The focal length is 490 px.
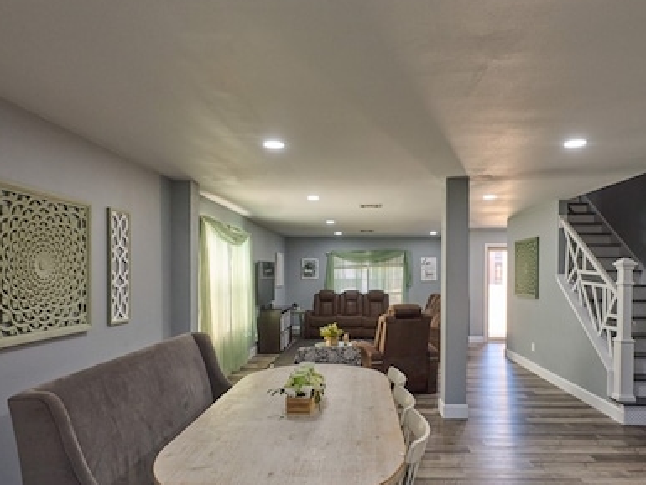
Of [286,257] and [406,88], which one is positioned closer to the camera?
[406,88]

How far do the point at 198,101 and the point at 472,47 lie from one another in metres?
1.43

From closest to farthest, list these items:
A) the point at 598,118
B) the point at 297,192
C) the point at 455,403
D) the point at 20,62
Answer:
the point at 20,62 → the point at 598,118 → the point at 455,403 → the point at 297,192

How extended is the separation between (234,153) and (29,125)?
128 cm

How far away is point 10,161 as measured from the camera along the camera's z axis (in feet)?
9.10

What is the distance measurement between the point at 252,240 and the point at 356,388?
5987mm

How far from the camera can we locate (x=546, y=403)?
490 cm

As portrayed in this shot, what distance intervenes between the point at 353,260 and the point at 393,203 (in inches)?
204

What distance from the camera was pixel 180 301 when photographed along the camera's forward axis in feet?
15.9

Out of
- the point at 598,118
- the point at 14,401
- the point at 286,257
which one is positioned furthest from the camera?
the point at 286,257

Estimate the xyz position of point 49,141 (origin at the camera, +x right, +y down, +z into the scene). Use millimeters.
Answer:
(-1612, -585, 3108)

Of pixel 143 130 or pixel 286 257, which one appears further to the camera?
pixel 286 257

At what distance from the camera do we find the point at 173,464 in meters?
1.61

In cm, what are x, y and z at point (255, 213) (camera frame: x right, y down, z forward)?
(-98, -40, 751)

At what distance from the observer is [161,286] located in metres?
4.66

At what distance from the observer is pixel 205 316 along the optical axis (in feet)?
18.4

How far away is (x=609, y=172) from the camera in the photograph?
13.7 ft

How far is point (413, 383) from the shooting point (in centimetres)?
550

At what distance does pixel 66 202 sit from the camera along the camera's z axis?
3.17 m

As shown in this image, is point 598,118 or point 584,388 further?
point 584,388

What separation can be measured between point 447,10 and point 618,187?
6.08 meters

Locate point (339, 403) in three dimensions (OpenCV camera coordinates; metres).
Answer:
(0.09, 0.78, 2.30)

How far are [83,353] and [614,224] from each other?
6606mm
